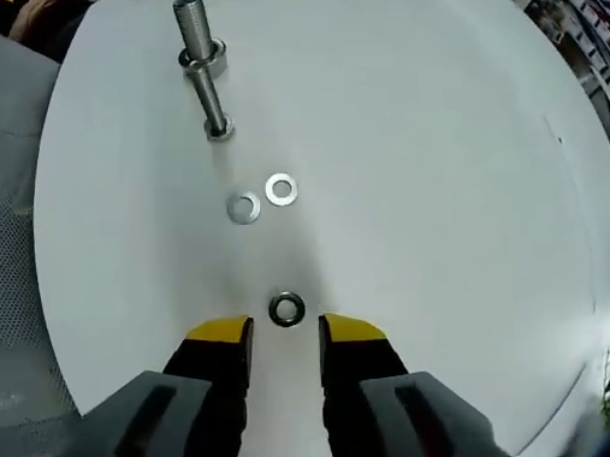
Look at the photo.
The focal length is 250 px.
Q1. Is the dark washer's width under 2 inches?
A1. Yes

